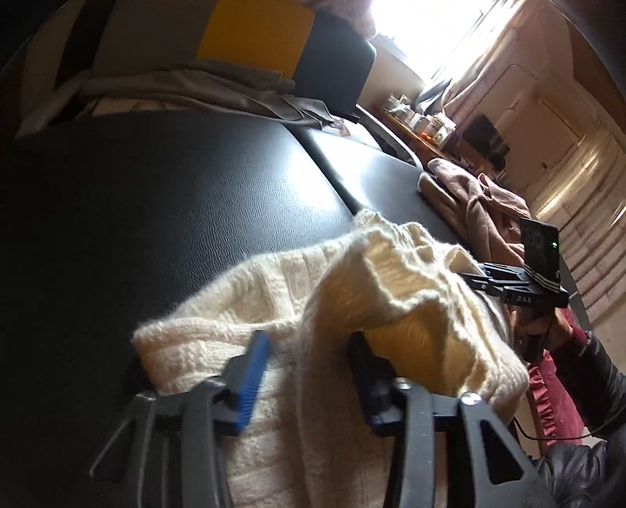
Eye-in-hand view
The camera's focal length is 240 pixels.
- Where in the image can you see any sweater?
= column 273, row 281
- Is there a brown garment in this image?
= yes
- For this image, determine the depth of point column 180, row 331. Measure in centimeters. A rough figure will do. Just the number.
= 11
